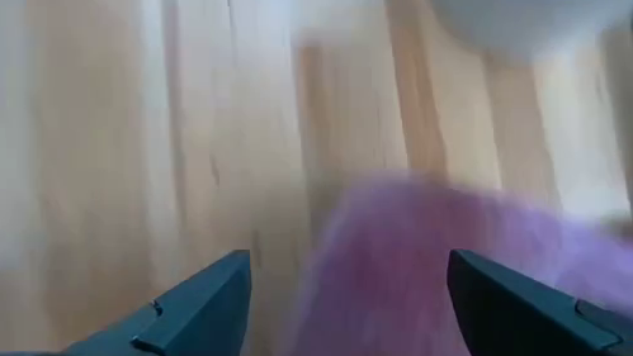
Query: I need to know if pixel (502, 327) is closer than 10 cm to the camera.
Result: Yes
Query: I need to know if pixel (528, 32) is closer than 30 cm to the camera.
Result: Yes
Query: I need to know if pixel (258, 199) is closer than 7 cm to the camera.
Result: No
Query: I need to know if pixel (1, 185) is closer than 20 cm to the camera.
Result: Yes
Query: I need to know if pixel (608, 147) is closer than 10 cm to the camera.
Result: No
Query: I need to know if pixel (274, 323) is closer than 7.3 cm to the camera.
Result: No
